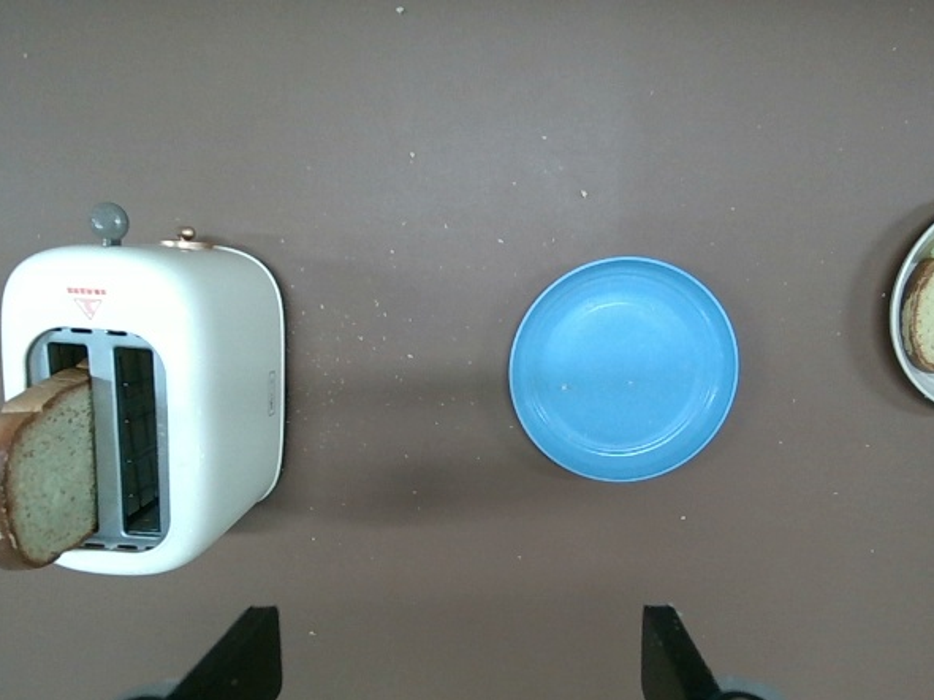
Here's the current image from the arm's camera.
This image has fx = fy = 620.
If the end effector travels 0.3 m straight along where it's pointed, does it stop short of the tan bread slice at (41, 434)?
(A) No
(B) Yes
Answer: A
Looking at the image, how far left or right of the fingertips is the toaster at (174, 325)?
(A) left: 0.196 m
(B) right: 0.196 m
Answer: A
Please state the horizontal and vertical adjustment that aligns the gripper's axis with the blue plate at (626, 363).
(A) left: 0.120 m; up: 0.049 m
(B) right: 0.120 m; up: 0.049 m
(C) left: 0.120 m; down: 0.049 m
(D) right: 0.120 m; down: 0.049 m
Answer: B
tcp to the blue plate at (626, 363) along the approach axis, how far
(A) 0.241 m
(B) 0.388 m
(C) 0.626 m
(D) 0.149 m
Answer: B
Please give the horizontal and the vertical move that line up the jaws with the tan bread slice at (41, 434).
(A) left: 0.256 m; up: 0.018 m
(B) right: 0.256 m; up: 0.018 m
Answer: A
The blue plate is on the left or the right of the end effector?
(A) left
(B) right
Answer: B
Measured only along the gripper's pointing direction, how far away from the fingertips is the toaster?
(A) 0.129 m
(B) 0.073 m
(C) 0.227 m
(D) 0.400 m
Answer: C
